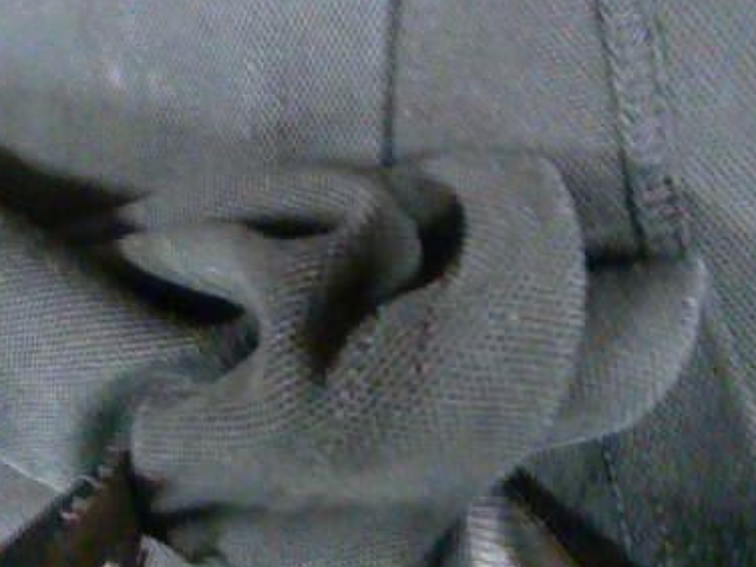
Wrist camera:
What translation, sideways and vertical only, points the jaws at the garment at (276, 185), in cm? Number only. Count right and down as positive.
[-0.6, -4.1]
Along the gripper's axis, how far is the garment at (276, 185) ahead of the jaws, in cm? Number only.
1.3
